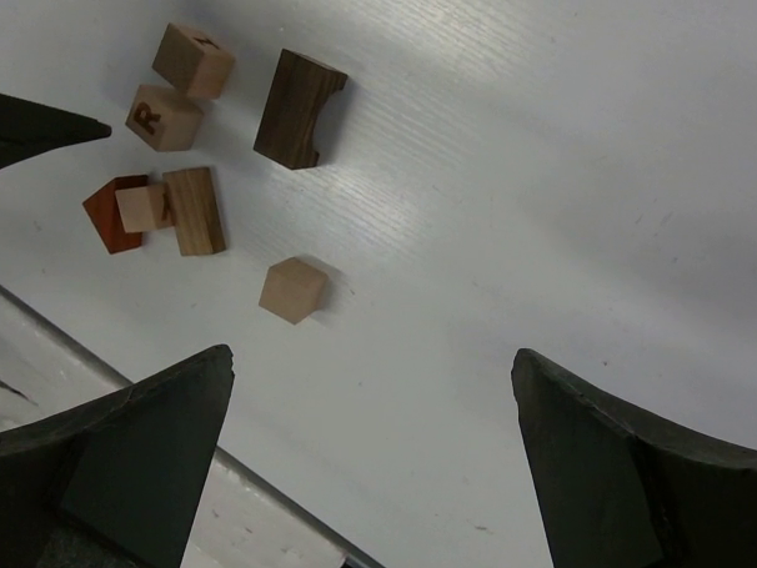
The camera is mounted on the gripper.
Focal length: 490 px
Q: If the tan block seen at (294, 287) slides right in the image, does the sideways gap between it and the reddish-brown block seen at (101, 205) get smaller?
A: no
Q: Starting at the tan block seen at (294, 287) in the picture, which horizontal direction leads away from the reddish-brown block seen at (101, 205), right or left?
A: right
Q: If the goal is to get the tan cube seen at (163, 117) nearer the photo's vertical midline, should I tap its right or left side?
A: left
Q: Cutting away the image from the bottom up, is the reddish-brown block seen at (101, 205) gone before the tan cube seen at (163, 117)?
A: yes
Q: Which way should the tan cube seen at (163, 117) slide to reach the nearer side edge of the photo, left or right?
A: left
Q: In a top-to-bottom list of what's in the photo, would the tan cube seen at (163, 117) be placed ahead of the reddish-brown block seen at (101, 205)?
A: yes
